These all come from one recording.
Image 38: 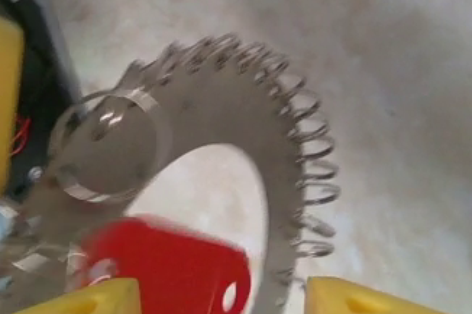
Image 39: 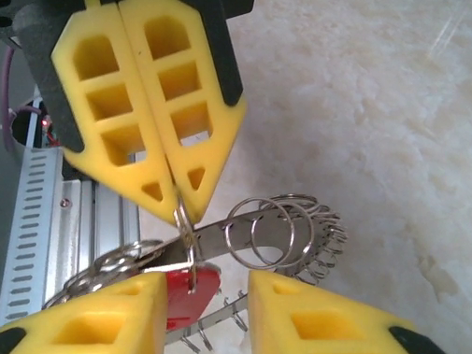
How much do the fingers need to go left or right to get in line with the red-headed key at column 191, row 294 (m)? 0.005 m to the left
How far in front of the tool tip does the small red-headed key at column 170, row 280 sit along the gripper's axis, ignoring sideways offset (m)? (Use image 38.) 0.019 m
